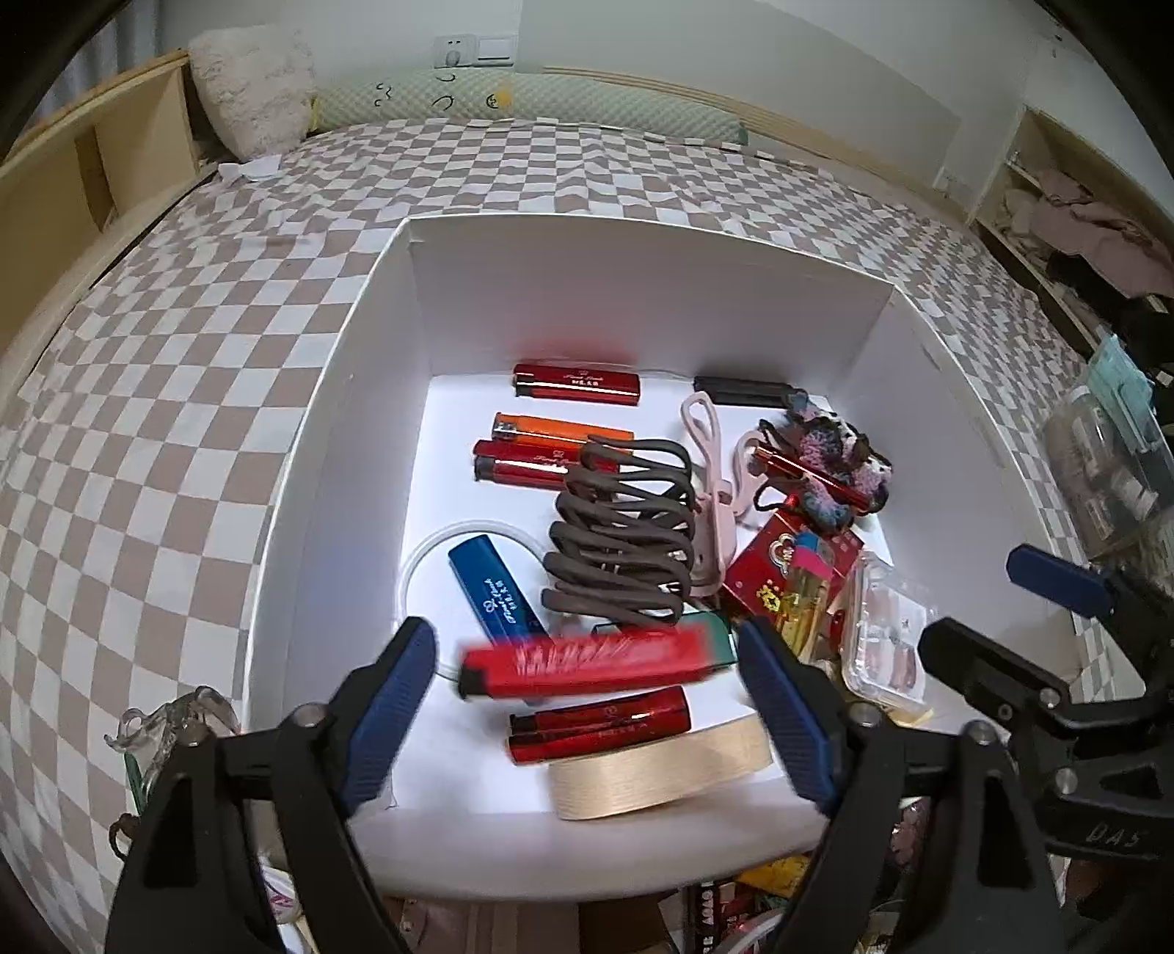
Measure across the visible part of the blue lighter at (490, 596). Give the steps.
Physical size ≈ 2.4 cm
Edges: (471, 608), (515, 582)
Size in the image = √((515 − 471)² + (608 − 582)²) = 51 px
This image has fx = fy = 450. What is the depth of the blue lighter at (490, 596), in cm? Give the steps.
Depth = focal length × physical size ÷ size in the image = 450 × 2.4 ÷ 51 = 21.2 cm
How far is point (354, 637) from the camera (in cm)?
14.7
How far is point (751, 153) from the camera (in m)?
0.644
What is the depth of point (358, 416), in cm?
15.7
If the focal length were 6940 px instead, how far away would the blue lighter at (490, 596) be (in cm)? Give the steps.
Depth = focal length × physical size ÷ size in the image = 6940 × 2.4 ÷ 51 = 326.6 cm
